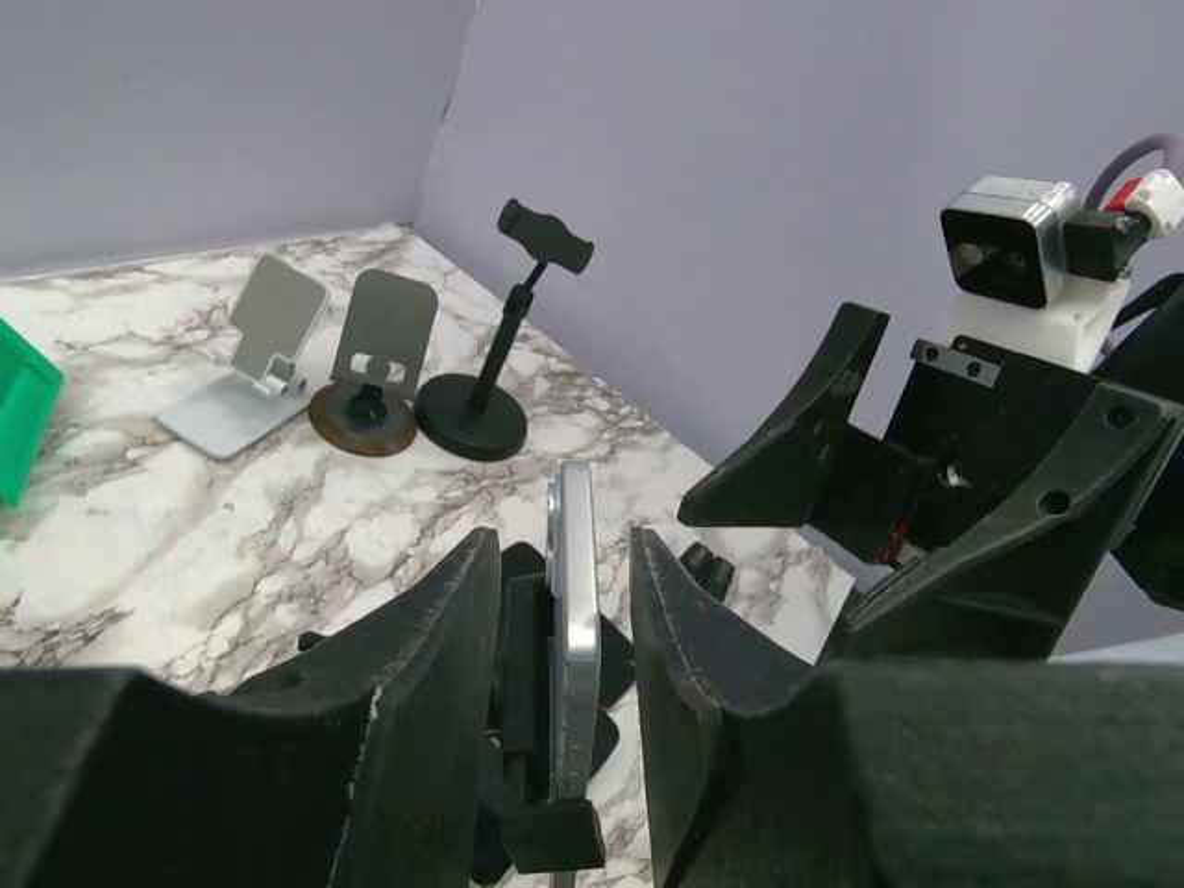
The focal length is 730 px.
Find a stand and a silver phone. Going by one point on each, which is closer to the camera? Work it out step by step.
Stand: at (467, 415), depth ≈ 68.7 cm
Silver phone: at (574, 581), depth ≈ 15.6 cm
Comparison: 15.6 < 68.7
Closer to the camera: silver phone
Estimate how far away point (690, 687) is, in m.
0.070
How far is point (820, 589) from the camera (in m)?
0.749
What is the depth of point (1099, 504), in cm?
22.2
